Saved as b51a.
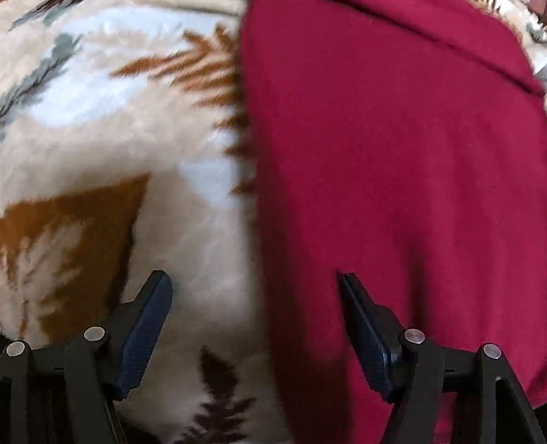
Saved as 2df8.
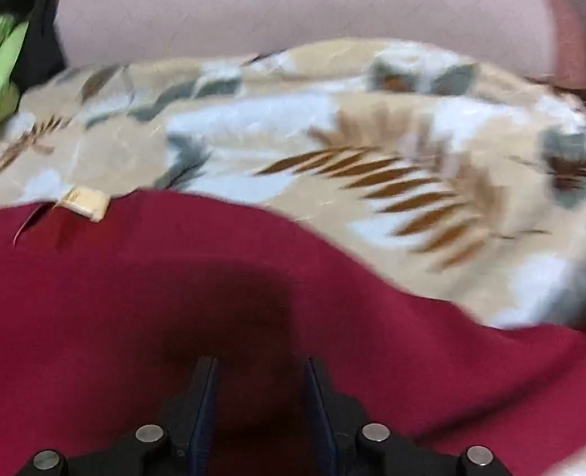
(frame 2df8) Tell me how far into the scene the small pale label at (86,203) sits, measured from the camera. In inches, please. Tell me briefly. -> Roughly 8.2 in from the viewpoint.
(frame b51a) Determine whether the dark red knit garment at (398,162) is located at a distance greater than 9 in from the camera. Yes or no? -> no
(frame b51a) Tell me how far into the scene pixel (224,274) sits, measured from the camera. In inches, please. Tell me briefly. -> Approximately 4.9 in.
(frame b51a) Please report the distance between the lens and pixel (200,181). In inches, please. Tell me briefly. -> 5.1 in.
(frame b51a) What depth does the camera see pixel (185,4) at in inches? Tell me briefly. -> 6.3 in.
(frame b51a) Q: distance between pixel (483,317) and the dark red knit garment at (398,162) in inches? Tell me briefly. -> ~4.1 in
